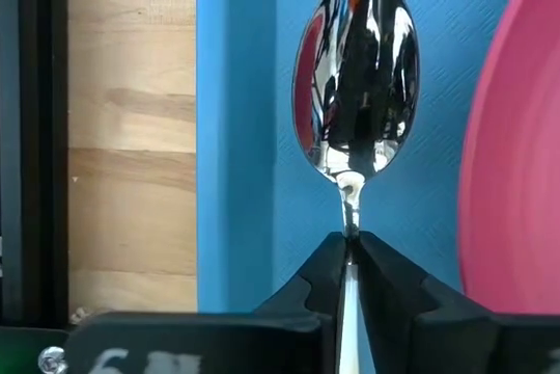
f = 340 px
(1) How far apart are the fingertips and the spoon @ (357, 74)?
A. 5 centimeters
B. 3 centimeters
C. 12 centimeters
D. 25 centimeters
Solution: A.
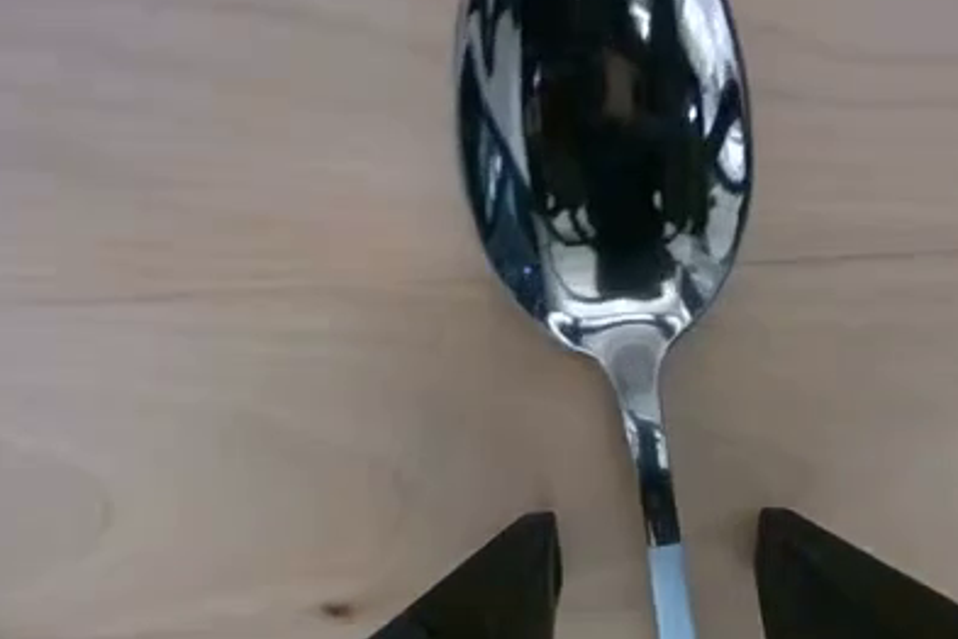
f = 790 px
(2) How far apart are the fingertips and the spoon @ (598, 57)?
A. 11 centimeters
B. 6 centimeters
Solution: B.
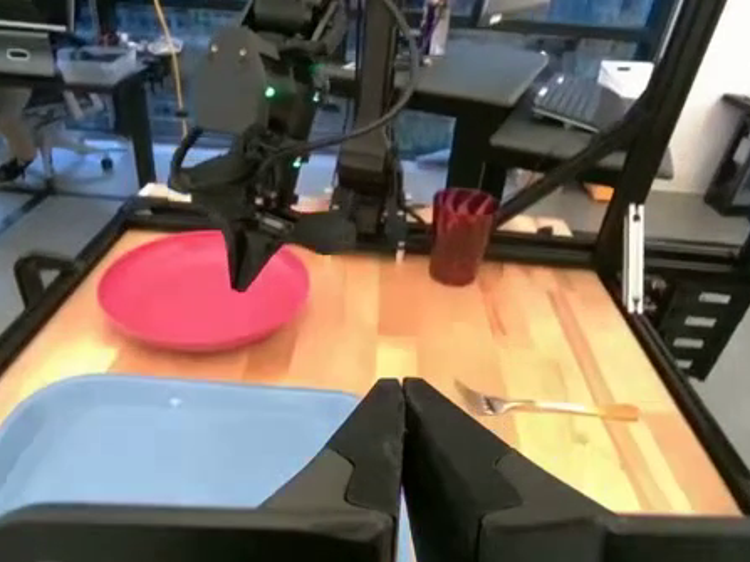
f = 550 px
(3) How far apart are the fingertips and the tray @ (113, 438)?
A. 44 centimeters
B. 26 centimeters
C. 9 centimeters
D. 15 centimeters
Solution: A.
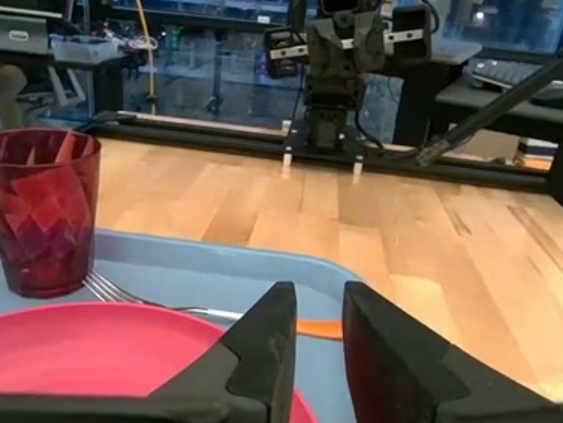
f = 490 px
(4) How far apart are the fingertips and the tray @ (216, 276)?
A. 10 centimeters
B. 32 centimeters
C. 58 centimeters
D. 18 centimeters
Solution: B.
